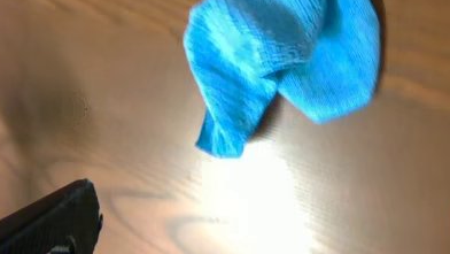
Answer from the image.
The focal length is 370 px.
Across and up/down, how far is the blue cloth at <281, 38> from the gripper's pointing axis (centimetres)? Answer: 0.7 centimetres right, 3.3 centimetres down.
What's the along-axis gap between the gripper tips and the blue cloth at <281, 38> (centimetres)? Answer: ~22.7 centimetres.
